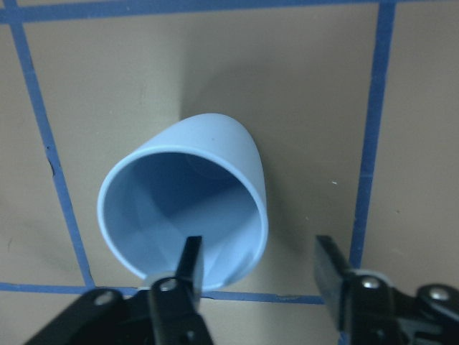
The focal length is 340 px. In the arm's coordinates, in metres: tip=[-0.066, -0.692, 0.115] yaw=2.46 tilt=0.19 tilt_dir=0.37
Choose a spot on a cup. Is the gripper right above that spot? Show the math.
Cup: at (193, 181)
Where the gripper would land: (259, 253)
Error right in the picture ≈ -0.053 m
Error up in the picture ≈ -0.002 m
Picture right, in the arm's axes = (cos(yaw), sin(yaw)) = (cos(2.46), sin(2.46)) = (-0.777, 0.630)
Picture up, in the arm's axes = (-sin(yaw), cos(yaw)) = (-0.630, -0.777)
Move = error right · picture right + error up · picture up = -0.053 · (-0.777, 0.630) + (-0.002) · (-0.630, -0.777) = (0.042, -0.032) m
Goal = tip + move = (-0.066, -0.692) + (0.042, -0.032) = (-0.024, -0.724) m
Distance to move = √(0.042² + (-0.032)²) = 0.053 m
Lined up (within 0.02 m)? 0.053 ≥ 0.02, so no
